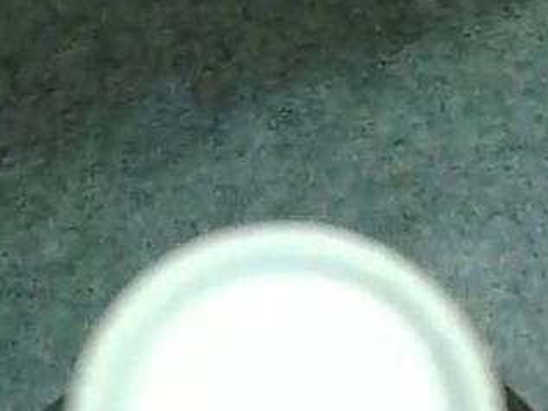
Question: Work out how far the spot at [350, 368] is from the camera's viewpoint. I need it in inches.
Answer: 3.0 in

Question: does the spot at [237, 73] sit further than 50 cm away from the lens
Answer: nope

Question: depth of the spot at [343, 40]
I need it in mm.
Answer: 236 mm

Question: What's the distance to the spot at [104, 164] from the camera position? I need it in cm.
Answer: 22.3 cm

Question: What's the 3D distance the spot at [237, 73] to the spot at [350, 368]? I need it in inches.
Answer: 6.6 in

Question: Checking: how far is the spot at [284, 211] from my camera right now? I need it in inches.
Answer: 8.2 in

